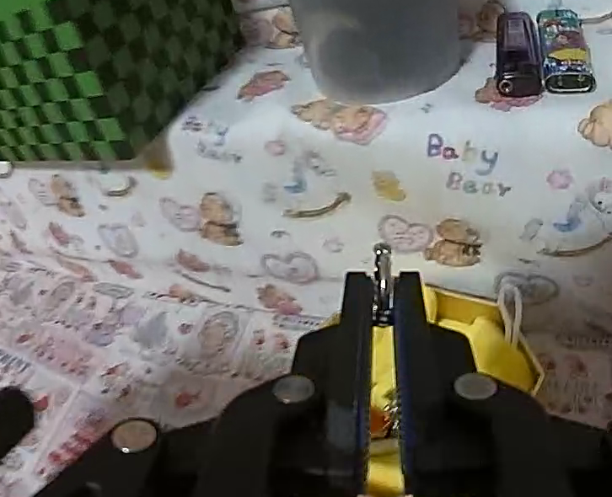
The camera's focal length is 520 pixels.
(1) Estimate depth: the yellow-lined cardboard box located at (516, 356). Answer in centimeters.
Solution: Approx. 20.8 cm
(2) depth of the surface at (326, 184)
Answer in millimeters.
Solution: Approx. 251 mm
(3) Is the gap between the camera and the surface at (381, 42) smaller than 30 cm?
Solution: Yes
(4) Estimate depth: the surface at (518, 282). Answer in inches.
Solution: Approx. 9.8 in
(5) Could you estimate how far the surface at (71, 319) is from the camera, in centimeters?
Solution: Approx. 38.4 cm
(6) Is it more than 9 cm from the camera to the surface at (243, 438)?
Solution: No
